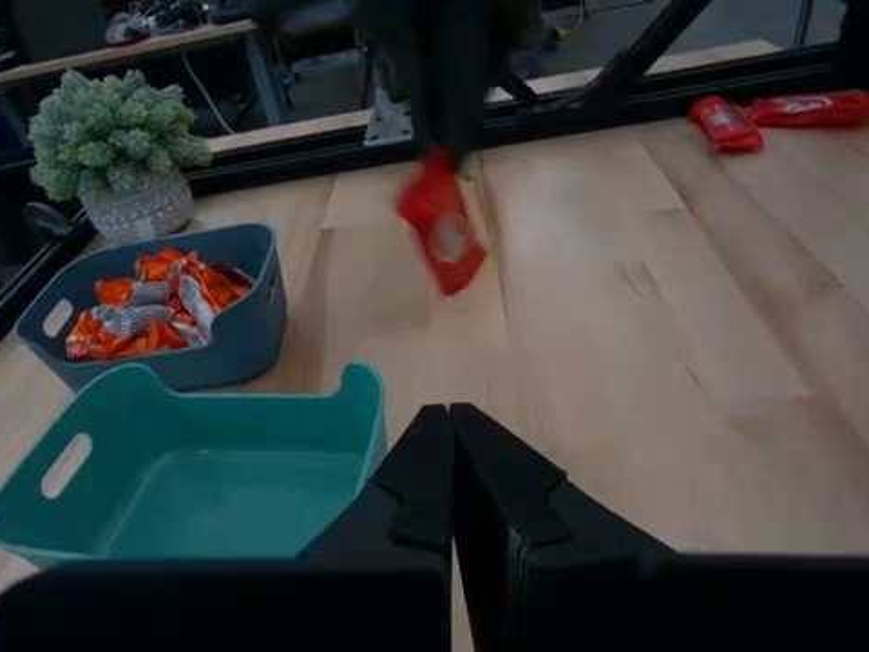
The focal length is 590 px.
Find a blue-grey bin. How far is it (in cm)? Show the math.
Position in the image: (239, 355)
Endpoints: (19, 338), (285, 296)
Apparent size = sqrt((285 - 19)**2 + (338 - 296)**2) = 269 px
Real size ~ 15.7 cm
Depth = focal length * real size / apparent size = 590 * 15.7 / 269 = 34.4 cm
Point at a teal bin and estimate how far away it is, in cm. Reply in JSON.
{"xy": [219, 477], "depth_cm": 29.9}
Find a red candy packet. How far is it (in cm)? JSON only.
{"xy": [826, 109], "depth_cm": 45.9}
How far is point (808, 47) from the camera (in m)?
0.54
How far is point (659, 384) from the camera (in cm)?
29.1
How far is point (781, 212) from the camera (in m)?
0.39
